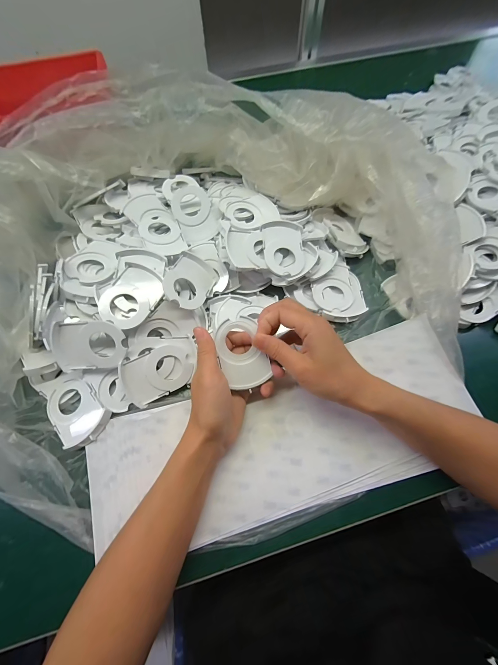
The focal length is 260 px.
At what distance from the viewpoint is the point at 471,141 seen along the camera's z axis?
14.86 inches

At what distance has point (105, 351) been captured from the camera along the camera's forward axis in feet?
1.028

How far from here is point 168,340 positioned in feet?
1.040

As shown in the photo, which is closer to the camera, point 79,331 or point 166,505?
point 166,505

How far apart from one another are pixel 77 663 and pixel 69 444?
0.172 metres

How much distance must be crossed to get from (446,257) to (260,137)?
0.972 ft

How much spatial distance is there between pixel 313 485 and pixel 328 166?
430 mm

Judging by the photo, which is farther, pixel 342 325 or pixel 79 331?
pixel 342 325

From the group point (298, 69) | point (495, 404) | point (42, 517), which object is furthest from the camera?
point (298, 69)

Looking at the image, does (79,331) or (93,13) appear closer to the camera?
(79,331)

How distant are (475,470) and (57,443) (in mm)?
429

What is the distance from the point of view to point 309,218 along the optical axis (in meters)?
0.395

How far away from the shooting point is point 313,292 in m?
0.354

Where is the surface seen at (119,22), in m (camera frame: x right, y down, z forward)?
(-0.384, -0.917, 0.773)

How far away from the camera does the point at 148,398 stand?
308mm

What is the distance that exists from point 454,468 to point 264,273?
297 mm

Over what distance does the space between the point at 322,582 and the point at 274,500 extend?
0.476 ft

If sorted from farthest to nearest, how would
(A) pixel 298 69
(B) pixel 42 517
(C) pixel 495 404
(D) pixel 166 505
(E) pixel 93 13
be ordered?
(E) pixel 93 13 > (A) pixel 298 69 > (C) pixel 495 404 > (B) pixel 42 517 > (D) pixel 166 505

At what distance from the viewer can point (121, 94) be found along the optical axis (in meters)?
0.369

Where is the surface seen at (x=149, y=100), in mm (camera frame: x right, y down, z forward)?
(-135, -315, 356)

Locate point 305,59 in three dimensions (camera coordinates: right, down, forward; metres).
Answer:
(0.140, -0.682, 0.654)

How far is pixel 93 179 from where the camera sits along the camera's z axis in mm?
357

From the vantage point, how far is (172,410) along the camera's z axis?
0.997ft
